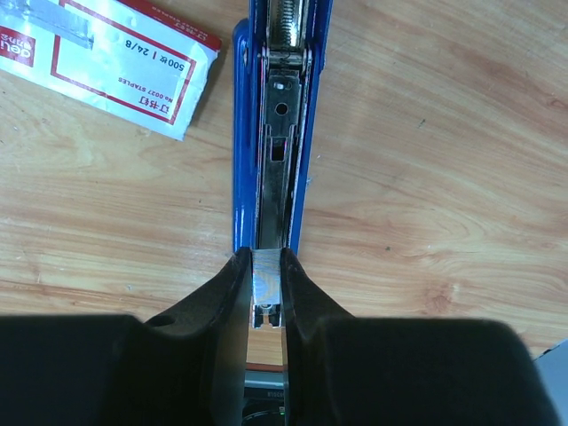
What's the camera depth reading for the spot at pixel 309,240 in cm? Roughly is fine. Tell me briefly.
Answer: Depth: 20 cm.
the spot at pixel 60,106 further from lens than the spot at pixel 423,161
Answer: No.
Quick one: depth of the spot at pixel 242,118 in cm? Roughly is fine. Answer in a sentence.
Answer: That's 13 cm.
